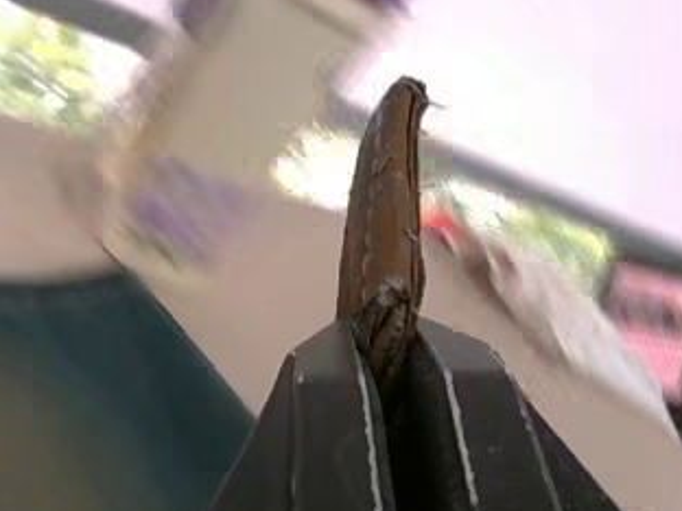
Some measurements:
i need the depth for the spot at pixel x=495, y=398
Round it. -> approximately 7 centimeters
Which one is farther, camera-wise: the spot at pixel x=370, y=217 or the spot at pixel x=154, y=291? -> the spot at pixel x=154, y=291
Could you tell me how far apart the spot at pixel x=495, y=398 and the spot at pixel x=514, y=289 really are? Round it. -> approximately 70 centimeters
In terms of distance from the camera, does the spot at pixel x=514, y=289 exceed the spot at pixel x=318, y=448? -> yes
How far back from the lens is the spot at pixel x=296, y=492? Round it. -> approximately 6 centimeters
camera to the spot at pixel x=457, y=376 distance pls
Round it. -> approximately 8 centimeters
